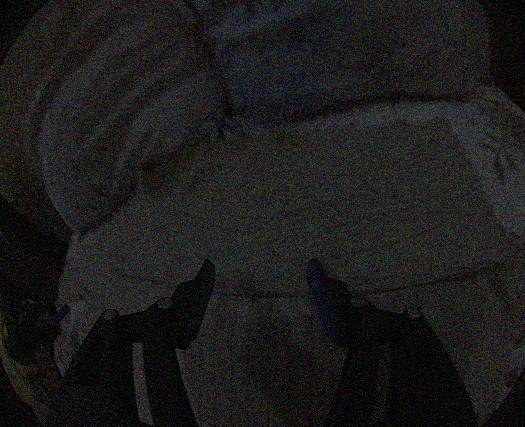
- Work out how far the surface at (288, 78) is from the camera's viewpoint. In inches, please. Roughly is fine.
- 7 inches.
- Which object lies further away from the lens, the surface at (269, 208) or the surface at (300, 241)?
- The surface at (269, 208).
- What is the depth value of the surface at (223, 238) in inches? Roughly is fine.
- 7 inches.
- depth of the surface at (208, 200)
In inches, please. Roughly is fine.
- 8 inches.
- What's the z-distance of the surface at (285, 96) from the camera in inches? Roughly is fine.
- 8 inches.
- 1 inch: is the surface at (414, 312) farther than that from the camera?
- Yes.
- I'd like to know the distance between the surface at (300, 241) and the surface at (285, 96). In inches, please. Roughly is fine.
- 7 inches.
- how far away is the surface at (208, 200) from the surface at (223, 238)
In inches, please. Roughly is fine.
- 2 inches.
